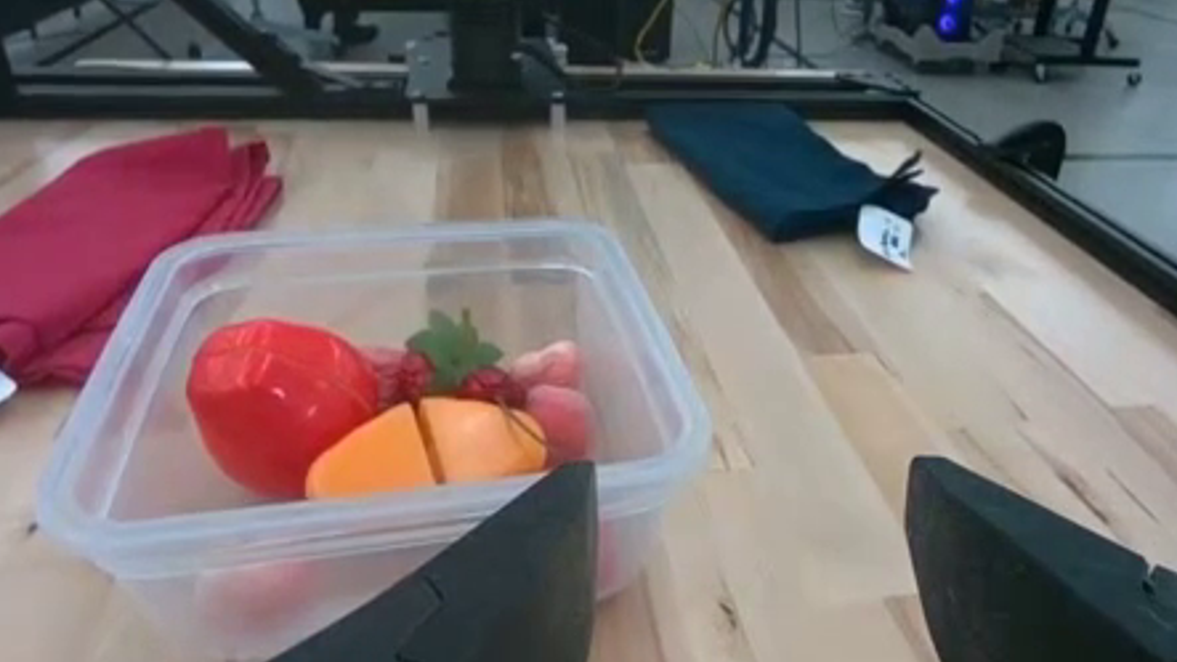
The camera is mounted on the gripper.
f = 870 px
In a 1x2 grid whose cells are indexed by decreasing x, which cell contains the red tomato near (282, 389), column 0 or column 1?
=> Column 1.
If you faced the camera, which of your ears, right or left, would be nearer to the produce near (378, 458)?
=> Right.
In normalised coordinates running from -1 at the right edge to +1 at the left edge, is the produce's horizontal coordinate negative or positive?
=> Positive.
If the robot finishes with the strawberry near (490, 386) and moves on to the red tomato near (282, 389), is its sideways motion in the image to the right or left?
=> Left.
